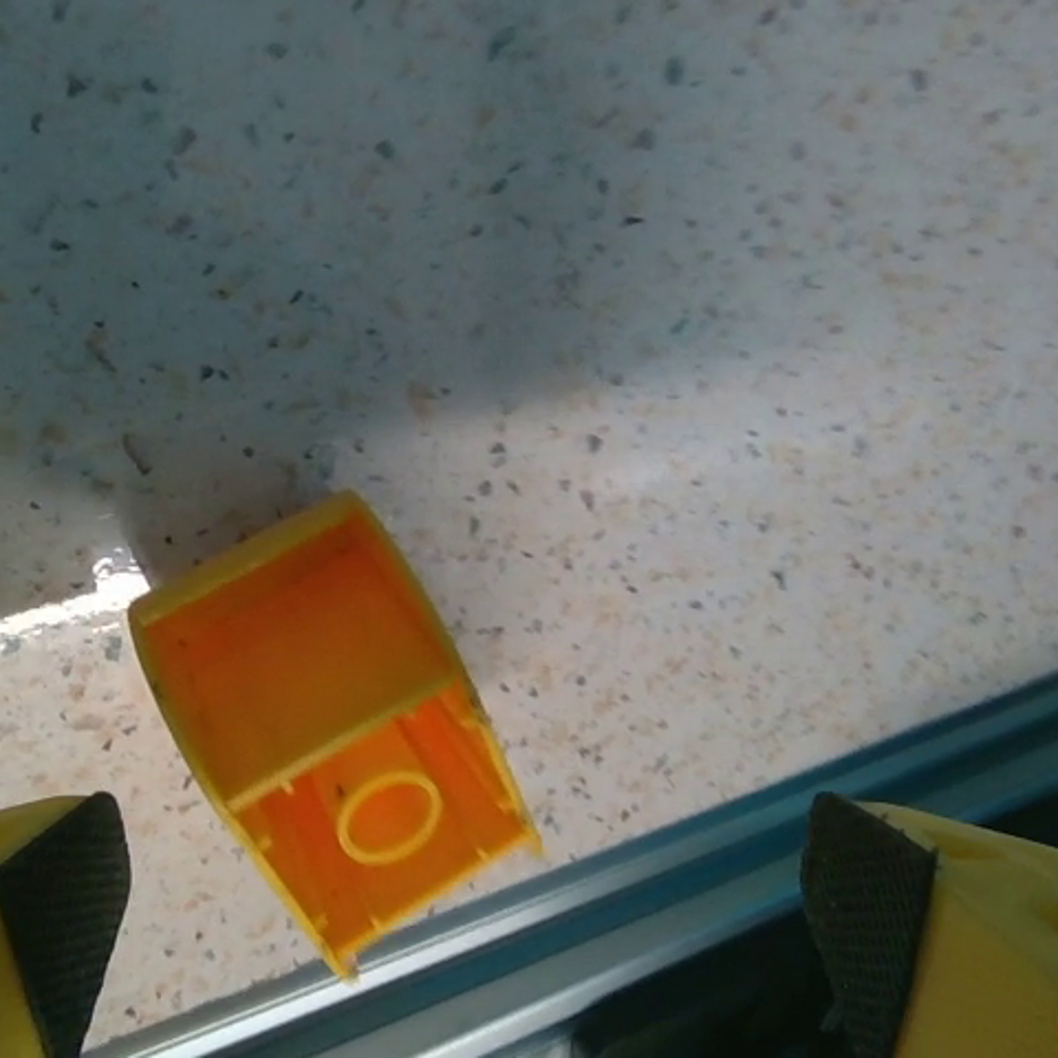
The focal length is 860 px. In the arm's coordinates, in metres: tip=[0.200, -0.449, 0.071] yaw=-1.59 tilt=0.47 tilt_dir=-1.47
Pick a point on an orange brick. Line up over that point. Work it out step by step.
Orange brick: at (333, 717)
Where the gripper would land: (414, 767)
Offset right in the image: about -0.010 m
Offset up in the image: about 0.012 m
Image right, in the arm's axes = (cos(yaw), sin(yaw)) = (cos(-1.59), sin(-1.59)) = (-0.019, -1.000)
Image up, in the arm's axes = (-sin(yaw), cos(yaw)) = (1.000, -0.019)
Move = offset right * image right + offset up * image up = -0.010 * (-0.019, -1.000) + 0.012 * (1.000, -0.019) = (0.012, 0.010) m
New position = tip + move = (0.200, -0.449) + (0.012, 0.010) = (0.212, -0.439) m
Length of the move = sqrt(0.012^2 + 0.010^2) = 0.016 m
Lined up before moving (within 0.02 m)? 0.016 < 0.02, so yes
